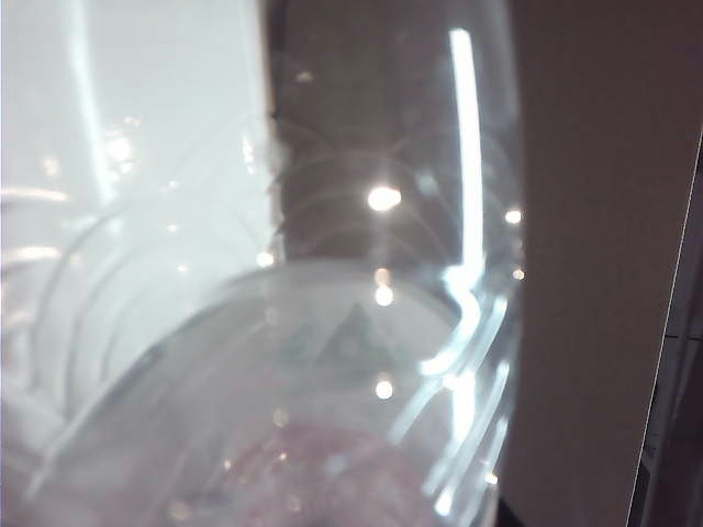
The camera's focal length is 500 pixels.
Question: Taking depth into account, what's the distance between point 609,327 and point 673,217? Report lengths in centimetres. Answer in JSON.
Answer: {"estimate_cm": 9.2}

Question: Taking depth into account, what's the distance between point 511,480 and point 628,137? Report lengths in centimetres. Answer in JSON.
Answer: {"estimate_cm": 28.1}

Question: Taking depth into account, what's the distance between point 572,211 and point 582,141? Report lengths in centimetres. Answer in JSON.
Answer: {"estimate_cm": 5.2}

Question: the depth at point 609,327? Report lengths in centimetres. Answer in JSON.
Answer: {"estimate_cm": 38.1}

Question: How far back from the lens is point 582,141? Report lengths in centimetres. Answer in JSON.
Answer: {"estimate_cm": 37.1}

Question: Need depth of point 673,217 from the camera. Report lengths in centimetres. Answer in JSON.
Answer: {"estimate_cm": 36.3}

